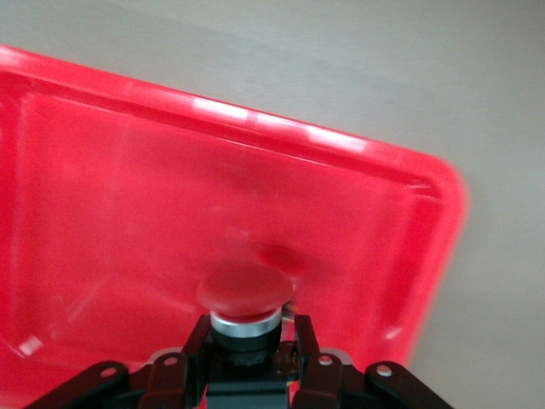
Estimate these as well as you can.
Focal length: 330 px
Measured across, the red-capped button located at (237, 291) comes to 0.039 metres.
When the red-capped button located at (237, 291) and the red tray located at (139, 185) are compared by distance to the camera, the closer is the red-capped button.
